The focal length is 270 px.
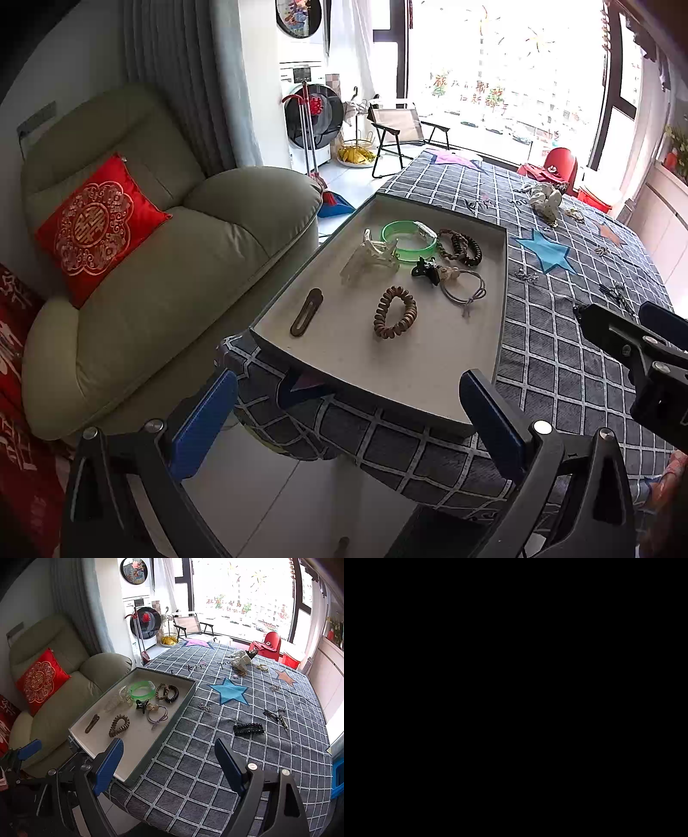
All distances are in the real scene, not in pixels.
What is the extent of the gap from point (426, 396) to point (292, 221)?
19.38 inches

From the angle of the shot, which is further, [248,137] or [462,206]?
[248,137]

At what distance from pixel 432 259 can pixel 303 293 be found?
15.9 cm

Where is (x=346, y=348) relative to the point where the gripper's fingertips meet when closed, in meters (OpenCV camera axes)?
(0.000, 0.017, 0.117)

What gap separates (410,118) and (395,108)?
0.15m

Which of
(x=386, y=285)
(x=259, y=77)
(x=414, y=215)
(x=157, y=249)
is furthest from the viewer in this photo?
(x=259, y=77)

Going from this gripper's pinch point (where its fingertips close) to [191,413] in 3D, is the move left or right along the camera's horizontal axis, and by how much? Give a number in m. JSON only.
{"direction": "left", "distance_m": 0.052}

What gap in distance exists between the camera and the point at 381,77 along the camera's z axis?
5.343ft

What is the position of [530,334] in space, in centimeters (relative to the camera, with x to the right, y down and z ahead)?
(20.8, 4.6, 24.6)

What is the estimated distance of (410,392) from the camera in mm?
214

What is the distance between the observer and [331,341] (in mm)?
253

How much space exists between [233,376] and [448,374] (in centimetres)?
18.8

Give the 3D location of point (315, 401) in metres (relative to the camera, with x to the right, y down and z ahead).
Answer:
(-0.026, 0.091, 0.210)

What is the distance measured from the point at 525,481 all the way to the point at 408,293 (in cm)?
23.4

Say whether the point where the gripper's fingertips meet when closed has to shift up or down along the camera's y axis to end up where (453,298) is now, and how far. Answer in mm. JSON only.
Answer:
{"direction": "up", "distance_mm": 30}

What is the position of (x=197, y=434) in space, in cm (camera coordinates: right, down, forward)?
(-5.1, 4.8, 7.1)

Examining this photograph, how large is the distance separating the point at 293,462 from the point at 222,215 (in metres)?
0.70

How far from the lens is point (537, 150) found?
1551mm

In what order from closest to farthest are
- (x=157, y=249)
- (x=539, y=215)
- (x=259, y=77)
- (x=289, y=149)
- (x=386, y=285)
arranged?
1. (x=386, y=285)
2. (x=539, y=215)
3. (x=157, y=249)
4. (x=259, y=77)
5. (x=289, y=149)

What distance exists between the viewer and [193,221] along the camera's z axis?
1.951ft

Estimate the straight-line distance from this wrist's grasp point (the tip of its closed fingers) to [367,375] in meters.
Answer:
0.11

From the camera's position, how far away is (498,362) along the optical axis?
19.5 centimetres

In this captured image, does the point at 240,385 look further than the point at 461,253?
No

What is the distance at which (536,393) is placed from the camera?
19.9cm

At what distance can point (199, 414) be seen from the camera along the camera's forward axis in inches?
2.91

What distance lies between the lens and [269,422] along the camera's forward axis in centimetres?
28.2

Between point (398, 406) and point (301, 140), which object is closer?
point (398, 406)
